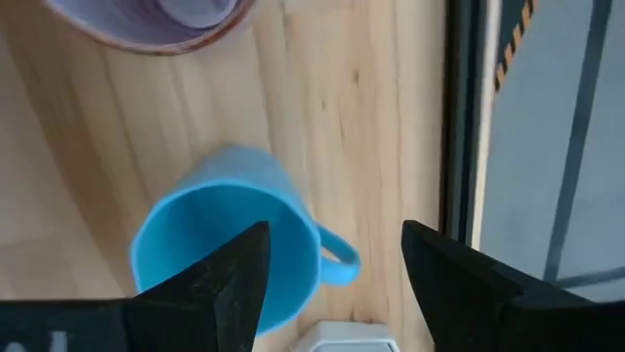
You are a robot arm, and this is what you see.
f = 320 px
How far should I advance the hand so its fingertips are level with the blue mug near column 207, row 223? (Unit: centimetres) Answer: 11
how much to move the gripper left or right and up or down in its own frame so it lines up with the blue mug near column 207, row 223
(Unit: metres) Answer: left by 0.09, down by 0.06
